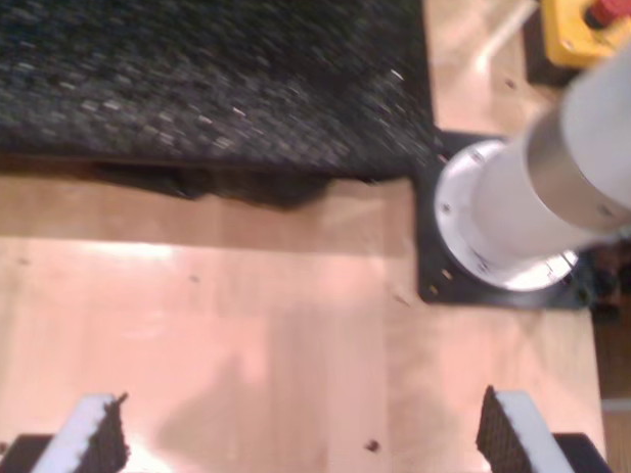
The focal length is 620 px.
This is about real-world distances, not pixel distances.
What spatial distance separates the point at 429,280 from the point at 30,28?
318mm

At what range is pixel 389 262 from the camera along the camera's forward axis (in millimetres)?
478

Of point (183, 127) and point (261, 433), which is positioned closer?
point (183, 127)

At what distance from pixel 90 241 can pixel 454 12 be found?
36.0cm

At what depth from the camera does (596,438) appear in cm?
47.5

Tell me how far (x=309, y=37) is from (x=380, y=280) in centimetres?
18.3

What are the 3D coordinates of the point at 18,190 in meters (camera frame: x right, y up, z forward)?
(-0.204, 0.032, 0.435)

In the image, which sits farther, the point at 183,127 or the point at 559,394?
the point at 559,394

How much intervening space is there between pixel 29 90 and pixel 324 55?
0.182 metres

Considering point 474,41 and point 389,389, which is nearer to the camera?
point 389,389

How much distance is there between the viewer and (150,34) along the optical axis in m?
0.395

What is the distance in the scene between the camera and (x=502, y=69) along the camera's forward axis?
545 millimetres

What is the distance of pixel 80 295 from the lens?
42.5cm

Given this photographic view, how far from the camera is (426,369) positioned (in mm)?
462

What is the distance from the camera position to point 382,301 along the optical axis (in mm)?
468

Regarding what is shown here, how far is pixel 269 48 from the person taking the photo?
0.405 meters

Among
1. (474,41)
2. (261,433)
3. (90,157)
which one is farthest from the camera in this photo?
(474,41)

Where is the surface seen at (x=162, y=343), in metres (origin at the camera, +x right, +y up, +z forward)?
(-0.105, -0.073, 0.428)

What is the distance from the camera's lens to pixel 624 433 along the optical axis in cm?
125.5

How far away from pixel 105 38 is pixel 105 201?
0.114 metres

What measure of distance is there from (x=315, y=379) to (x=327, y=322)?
42mm

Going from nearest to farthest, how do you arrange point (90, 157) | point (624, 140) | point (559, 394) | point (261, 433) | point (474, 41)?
point (624, 140), point (90, 157), point (261, 433), point (559, 394), point (474, 41)

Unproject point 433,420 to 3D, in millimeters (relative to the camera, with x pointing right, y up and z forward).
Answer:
(85, -133, 453)
